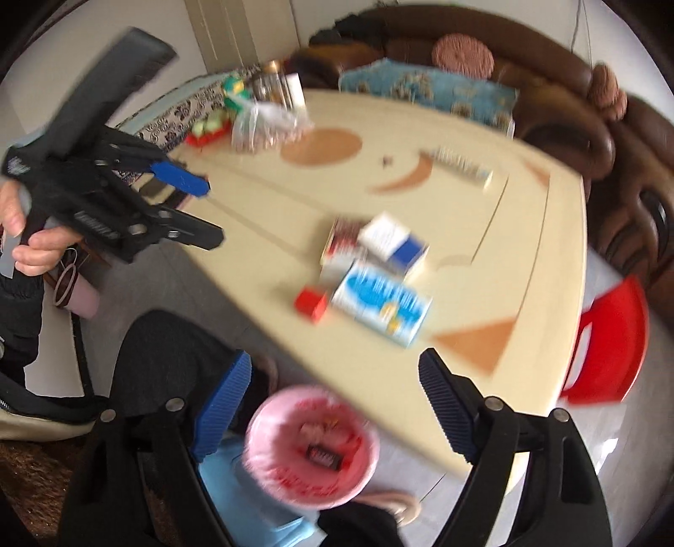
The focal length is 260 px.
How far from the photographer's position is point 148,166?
0.159 meters

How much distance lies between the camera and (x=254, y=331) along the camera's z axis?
0.862m

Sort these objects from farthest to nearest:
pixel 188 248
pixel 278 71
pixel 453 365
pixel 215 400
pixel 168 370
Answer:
pixel 278 71
pixel 188 248
pixel 168 370
pixel 453 365
pixel 215 400

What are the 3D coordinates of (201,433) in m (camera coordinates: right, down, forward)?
(-0.044, 0.050, 0.067)

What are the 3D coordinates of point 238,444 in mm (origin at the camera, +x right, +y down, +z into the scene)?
(-261, 441, 576)

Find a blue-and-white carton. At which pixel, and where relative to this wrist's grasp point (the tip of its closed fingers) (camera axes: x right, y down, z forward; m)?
(381, 305), offset (0.056, -0.011, 0.176)

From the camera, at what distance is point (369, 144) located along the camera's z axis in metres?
0.546

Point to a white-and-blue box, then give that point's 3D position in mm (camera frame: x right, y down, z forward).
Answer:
[394,242], at (82, -56, 343)

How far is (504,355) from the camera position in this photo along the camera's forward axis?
0.888 feet

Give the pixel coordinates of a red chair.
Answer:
(607, 345)

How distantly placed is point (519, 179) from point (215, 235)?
599 millimetres

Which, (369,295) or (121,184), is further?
(369,295)

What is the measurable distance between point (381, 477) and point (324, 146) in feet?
2.912

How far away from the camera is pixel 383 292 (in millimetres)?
313

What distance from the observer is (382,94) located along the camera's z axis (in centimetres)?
103.0

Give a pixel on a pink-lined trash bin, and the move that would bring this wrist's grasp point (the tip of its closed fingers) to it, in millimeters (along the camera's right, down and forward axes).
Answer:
(312, 450), offset (-59, 412, 461)

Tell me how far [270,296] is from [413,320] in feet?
0.654

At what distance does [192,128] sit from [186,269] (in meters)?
0.640

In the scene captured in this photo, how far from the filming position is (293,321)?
33.9 centimetres

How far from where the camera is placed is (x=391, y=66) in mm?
1098

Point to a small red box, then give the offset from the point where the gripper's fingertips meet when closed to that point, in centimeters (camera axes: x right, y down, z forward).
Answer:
(311,302), offset (-2.9, -1.4, 18.7)

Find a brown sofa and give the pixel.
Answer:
[548,105]

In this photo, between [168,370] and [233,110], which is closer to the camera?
[168,370]
